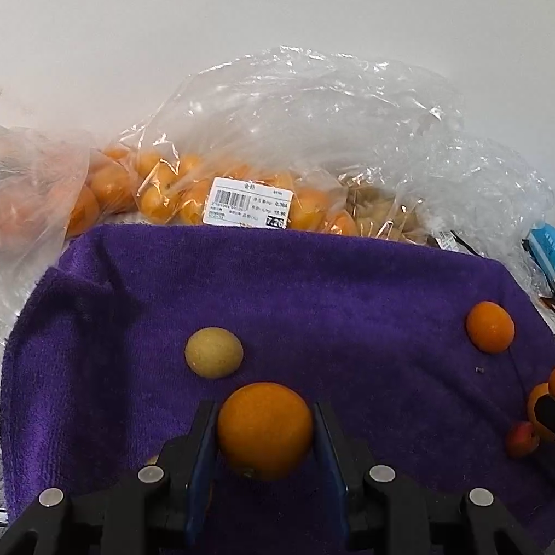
**Question:** Would a right-to-left scan of this photo reach the lone orange located at x=489, y=327 before the barcode label located at x=250, y=209?
(A) no (B) yes
**Answer:** (B) yes

**Question:** Which direction should a lid resting on the lone orange located at x=489, y=327 be shifted in the image to cover the barcode label located at x=250, y=209 instead, right or left?
(A) left (B) right
**Answer:** (A) left

**Question:** Does nudging the small red fruit located at x=520, y=439 toward the left edge of the picture mean closing in on the yellowish-green fruit located at x=213, y=353 sideways?
(A) no (B) yes
**Answer:** (B) yes

**Question:** Imagine walking toward the camera from a point far beyond both objects along its line of sight. Which would you reach second, the barcode label located at x=250, y=209 or the small red fruit located at x=520, y=439?
(A) the small red fruit (B) the barcode label
**Answer:** (A) the small red fruit

